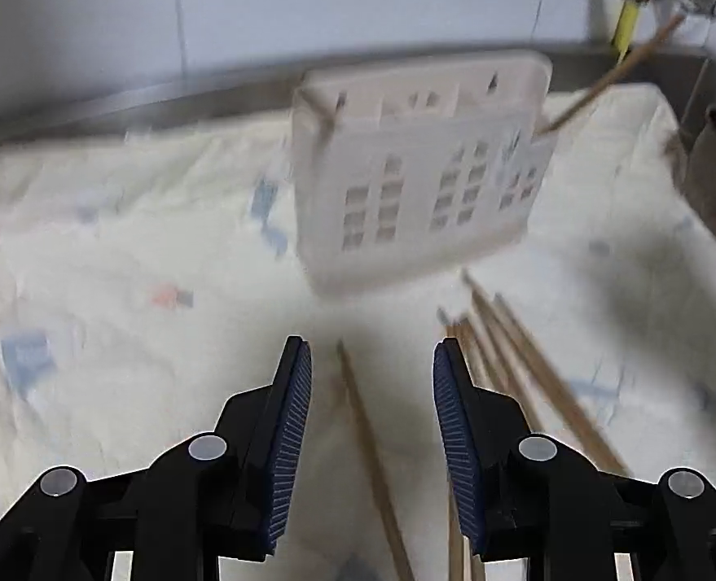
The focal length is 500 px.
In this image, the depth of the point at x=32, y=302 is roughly 323 millimeters.
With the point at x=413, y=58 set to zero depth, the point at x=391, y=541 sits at -147 millimeters.
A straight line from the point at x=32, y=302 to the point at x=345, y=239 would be 243 millimeters long.
